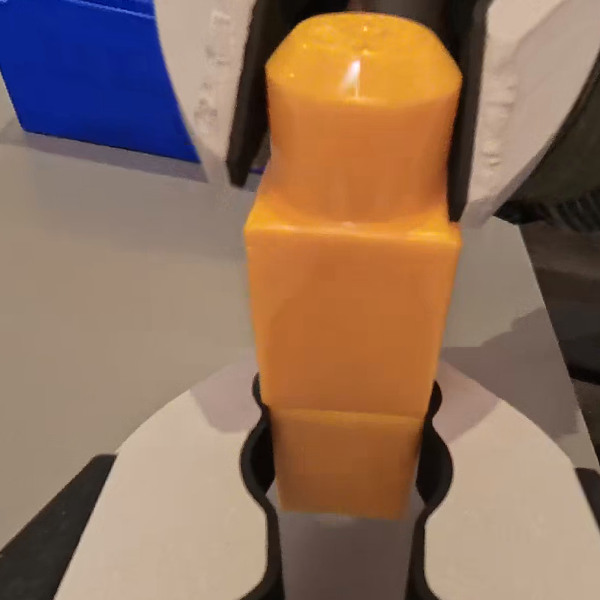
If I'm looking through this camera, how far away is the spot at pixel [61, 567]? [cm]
7.1 cm
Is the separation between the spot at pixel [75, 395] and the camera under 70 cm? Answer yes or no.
Yes
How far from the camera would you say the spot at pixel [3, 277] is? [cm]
35.8 cm
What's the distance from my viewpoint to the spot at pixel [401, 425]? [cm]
10.0 cm
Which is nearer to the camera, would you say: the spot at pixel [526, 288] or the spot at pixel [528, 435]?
The spot at pixel [528, 435]
